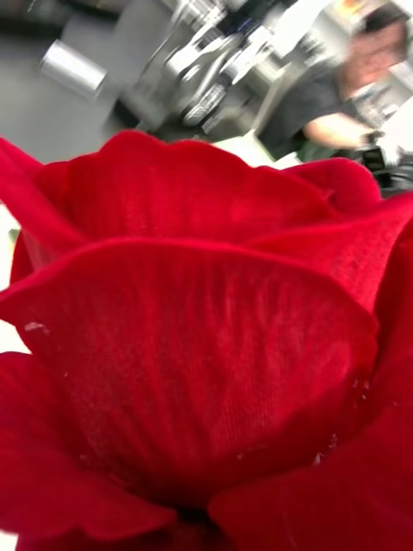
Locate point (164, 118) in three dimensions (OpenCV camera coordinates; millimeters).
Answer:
(-277, -1098, 2343)

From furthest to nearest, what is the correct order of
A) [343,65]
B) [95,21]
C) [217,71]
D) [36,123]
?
[95,21], [217,71], [36,123], [343,65]

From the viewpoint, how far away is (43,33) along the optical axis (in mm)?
2382

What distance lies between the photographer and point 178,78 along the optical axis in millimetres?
2006

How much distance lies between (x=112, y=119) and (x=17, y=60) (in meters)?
0.64

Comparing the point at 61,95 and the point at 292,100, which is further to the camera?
the point at 61,95

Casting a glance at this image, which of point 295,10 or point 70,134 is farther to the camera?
point 295,10

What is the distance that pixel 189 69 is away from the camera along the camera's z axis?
1976 millimetres

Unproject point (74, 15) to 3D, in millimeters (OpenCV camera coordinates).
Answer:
(-1167, -2333, 2992)

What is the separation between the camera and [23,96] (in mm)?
1898

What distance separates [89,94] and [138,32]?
2040 mm

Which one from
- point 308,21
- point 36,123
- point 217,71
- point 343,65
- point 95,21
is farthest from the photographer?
point 95,21

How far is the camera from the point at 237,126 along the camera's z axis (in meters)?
3.32

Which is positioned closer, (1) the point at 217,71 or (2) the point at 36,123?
(2) the point at 36,123

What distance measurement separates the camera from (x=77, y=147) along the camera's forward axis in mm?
1912

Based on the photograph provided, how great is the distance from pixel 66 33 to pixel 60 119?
4.269 ft

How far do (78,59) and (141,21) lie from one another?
7.034 feet

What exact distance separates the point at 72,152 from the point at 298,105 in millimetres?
1215

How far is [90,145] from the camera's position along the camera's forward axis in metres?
1.99

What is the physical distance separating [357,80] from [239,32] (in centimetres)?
104.3

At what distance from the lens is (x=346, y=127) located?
1224 mm

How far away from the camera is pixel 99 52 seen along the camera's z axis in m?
2.85

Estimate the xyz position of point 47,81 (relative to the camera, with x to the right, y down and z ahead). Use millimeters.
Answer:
(-1000, -1242, 2130)
